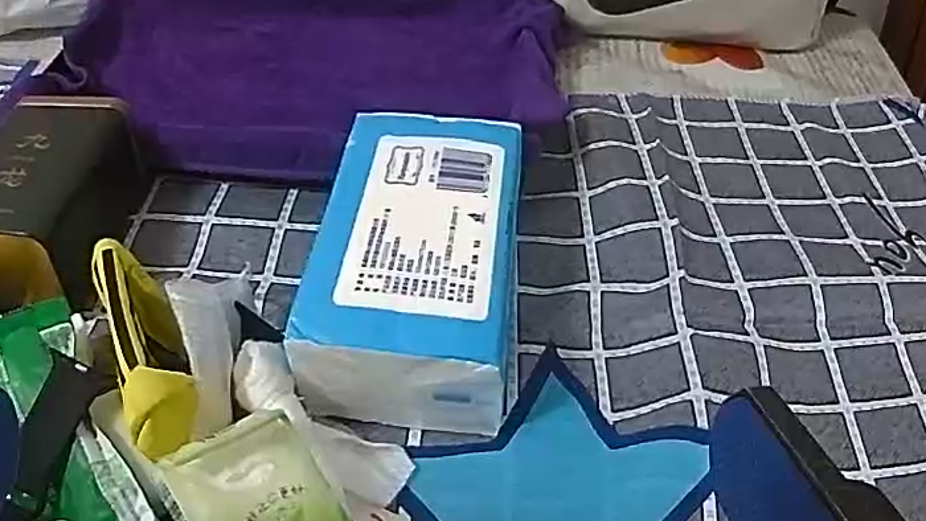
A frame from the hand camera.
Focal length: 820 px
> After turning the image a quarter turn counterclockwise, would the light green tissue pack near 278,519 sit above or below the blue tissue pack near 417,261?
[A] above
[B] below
[B] below
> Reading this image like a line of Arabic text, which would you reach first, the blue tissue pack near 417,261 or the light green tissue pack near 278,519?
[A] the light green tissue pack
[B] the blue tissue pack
[B] the blue tissue pack
